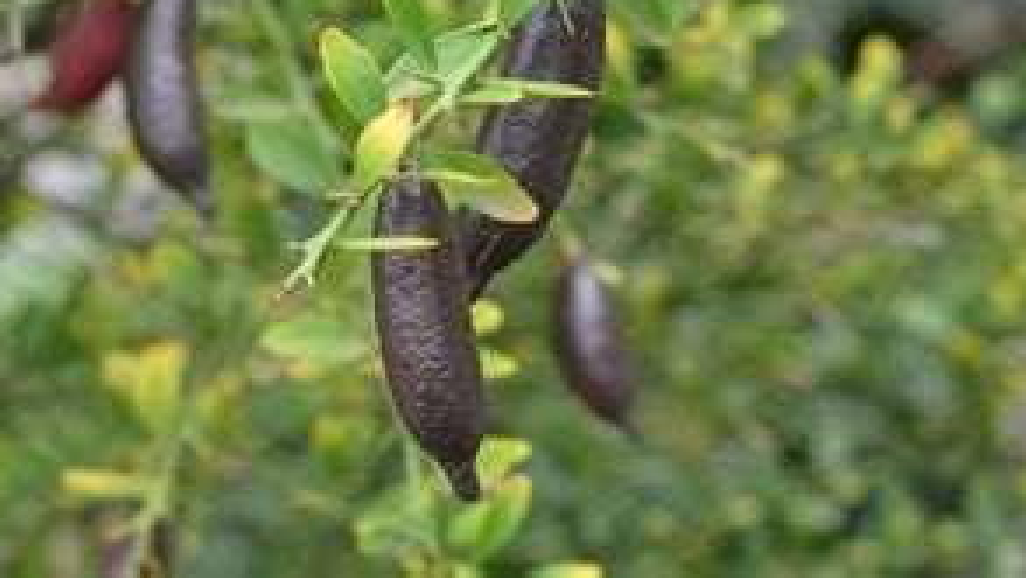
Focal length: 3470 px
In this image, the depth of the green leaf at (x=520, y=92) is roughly 68.0 cm.
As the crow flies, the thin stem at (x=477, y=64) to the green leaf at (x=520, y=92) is 2.3 cm.
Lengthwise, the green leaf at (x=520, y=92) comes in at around 2.6 cm.
